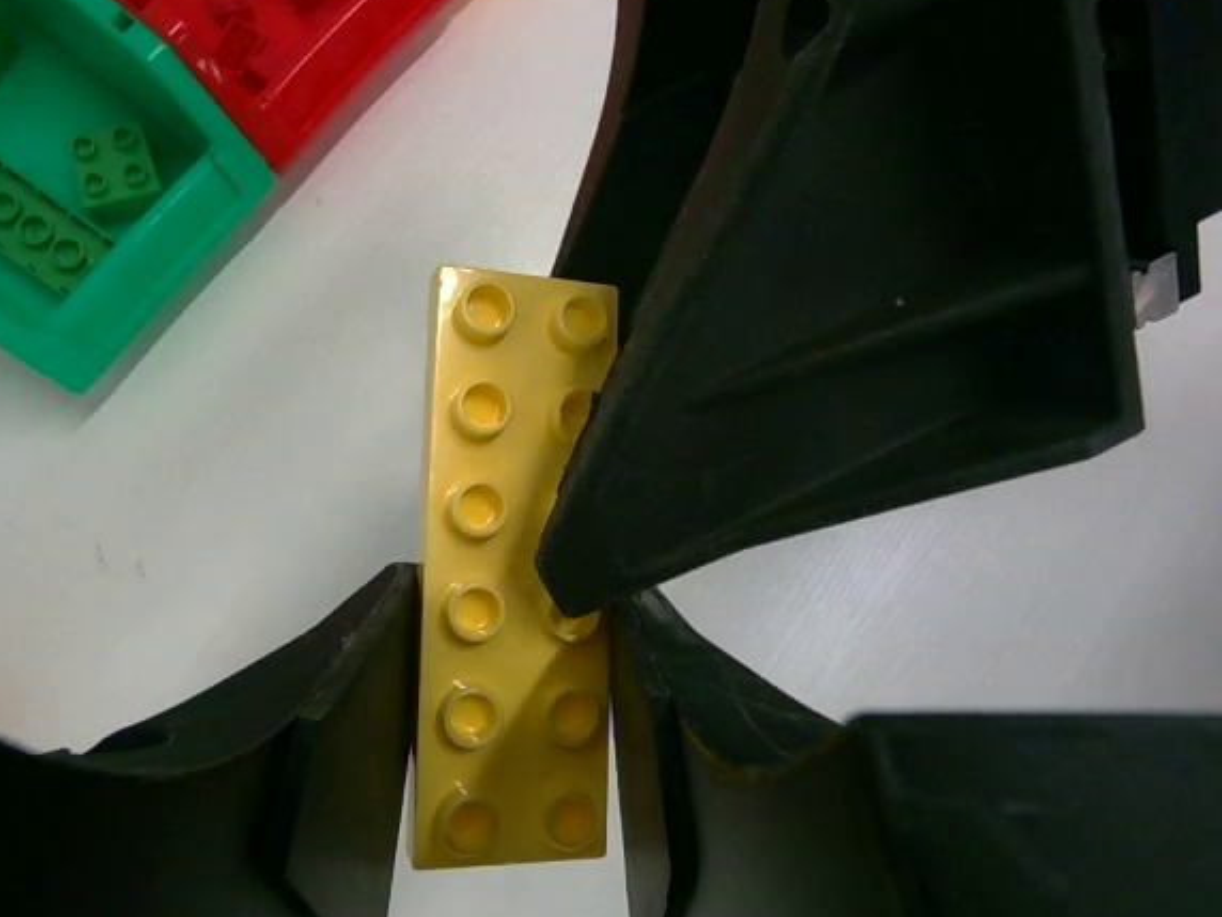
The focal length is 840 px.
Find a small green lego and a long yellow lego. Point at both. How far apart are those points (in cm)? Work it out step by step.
Small green lego: at (114, 161), depth ≈ 34.2 cm
Long yellow lego: at (511, 742), depth ≈ 13.1 cm
Difference across the image ≈ 24.6 cm
Depth difference = 34.2 - 13.1 = 21.1 cm
Total distance = √(difference across the image² + depth difference²) = √(24.6² + 21.1²) = 32.4 cm
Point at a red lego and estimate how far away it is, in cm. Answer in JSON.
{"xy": [278, 41], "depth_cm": 36.4}
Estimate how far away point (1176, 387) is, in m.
0.427
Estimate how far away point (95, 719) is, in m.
0.344
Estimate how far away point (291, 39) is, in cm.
36.4
